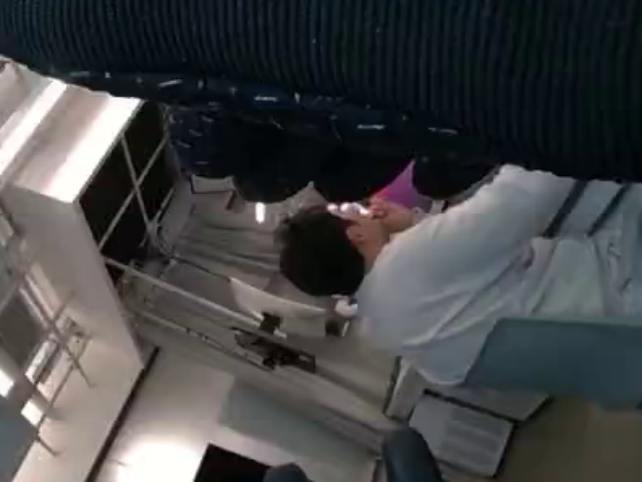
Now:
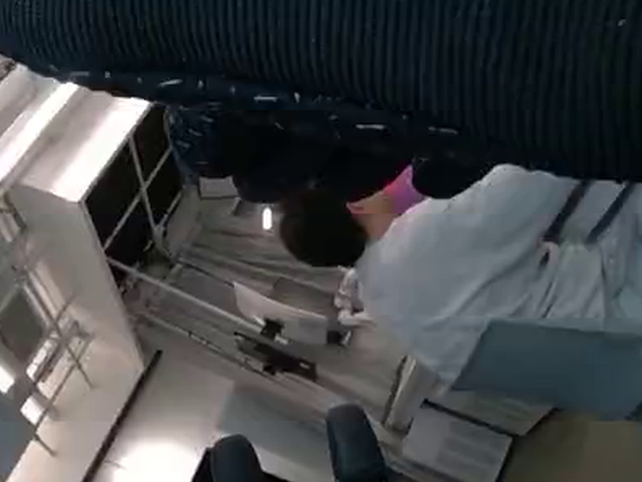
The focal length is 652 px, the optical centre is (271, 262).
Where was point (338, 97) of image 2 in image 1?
on the gripper
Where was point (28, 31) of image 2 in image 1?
on the gripper
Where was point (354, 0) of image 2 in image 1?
moved
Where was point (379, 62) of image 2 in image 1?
on the gripper
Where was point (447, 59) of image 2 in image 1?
on the gripper
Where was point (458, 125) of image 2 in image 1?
on the gripper
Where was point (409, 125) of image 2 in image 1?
on the gripper
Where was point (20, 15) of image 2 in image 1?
on the gripper
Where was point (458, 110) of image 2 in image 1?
on the gripper
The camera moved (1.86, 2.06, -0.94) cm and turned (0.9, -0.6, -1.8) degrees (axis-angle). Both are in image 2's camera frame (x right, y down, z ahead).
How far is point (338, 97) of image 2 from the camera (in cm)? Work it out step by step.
In image 1: it moves with the camera, so can't triangulate
Depth ≈ 7.5 cm
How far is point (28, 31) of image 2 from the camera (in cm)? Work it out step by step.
In image 1: it moves with the camera, so can't triangulate
Depth ≈ 8.6 cm
